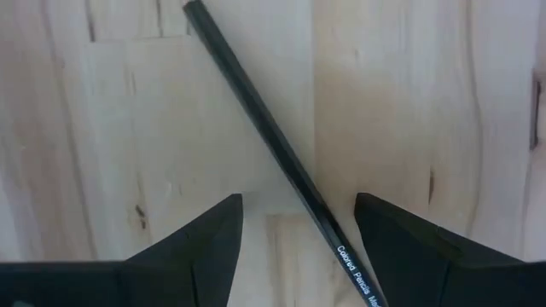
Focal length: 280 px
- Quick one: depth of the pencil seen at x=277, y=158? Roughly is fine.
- Somewhere near 0.10 meters.
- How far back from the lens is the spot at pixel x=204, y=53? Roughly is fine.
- The camera is 0.10 meters from the spot at pixel x=204, y=53.
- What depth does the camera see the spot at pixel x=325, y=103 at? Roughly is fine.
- Its depth is about 0.10 meters.
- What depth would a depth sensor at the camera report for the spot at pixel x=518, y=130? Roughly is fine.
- 0.10 meters, roughly.
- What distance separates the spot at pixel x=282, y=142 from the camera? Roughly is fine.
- Around 0.10 meters.
